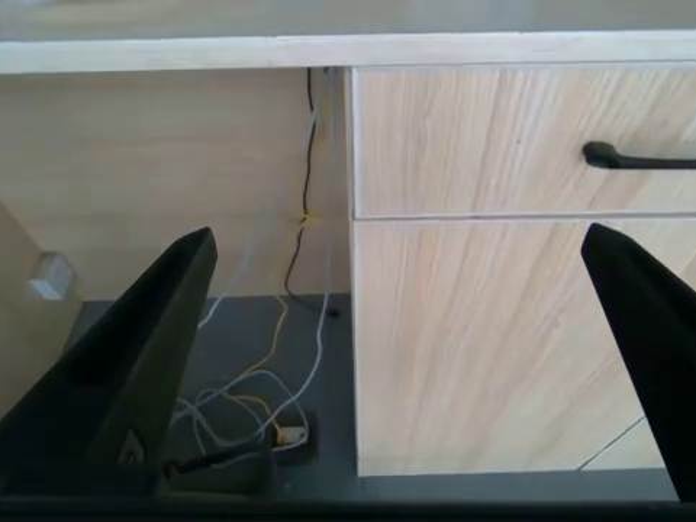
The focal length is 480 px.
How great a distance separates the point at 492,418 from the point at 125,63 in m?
0.715

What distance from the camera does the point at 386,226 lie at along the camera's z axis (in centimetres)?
41.7

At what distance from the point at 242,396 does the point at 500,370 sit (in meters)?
0.697

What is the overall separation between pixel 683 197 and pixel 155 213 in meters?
0.968

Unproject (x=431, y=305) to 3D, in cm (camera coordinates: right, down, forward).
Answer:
(9.2, 4.8, 52.5)

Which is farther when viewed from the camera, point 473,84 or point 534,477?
point 534,477

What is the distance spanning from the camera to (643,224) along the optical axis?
0.431 meters

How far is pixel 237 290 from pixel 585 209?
101.4cm

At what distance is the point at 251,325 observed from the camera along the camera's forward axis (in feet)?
4.070

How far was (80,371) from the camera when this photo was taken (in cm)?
7.8

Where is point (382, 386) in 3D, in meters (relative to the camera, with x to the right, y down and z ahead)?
(0.048, 0.173, 0.664)

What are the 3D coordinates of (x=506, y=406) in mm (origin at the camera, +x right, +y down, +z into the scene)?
(249, 228, 741)

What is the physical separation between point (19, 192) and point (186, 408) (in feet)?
1.919

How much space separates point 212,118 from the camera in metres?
0.869

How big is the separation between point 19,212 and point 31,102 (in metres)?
0.314

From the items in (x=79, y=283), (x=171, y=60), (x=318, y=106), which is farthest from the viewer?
(x=79, y=283)

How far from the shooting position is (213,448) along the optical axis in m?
1.081

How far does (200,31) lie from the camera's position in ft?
0.952

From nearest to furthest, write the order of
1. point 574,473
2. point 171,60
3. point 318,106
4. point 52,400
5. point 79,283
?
point 52,400 → point 171,60 → point 318,106 → point 574,473 → point 79,283

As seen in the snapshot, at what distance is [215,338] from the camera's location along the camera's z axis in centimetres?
122.5

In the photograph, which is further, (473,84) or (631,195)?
(631,195)

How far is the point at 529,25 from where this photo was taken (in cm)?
28.7

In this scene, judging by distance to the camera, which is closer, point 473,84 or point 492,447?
point 473,84
